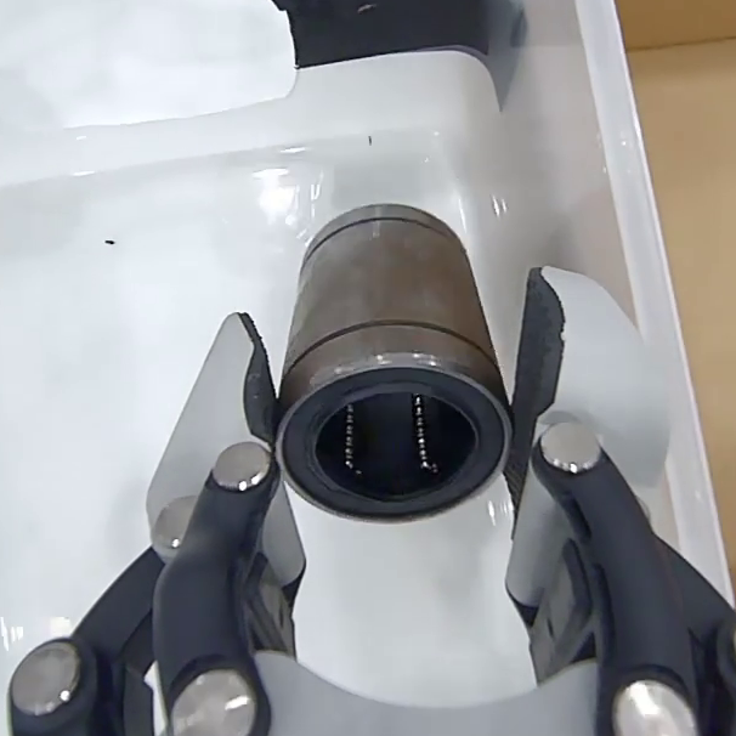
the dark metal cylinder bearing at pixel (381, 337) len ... 73 mm
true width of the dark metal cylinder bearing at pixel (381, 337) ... 42 mm
